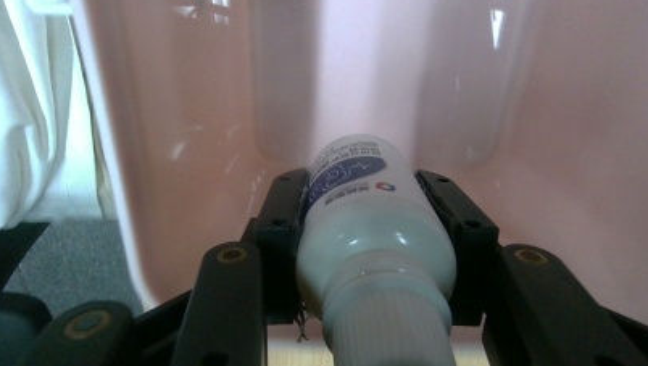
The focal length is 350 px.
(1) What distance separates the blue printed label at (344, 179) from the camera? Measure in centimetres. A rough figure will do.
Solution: It's roughly 8 cm from the lens.
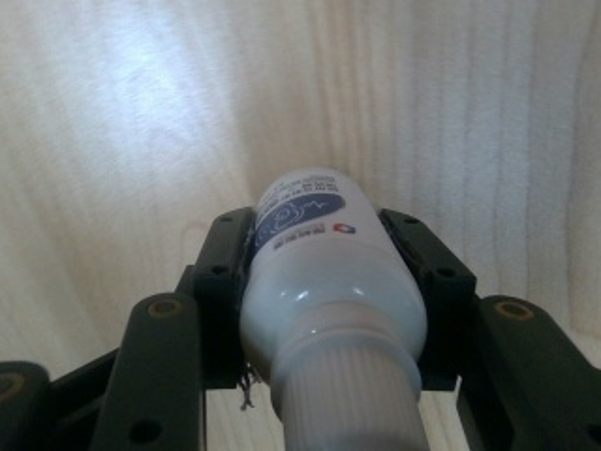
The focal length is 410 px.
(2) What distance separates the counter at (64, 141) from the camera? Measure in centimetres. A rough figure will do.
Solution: It's roughly 11 cm from the lens.
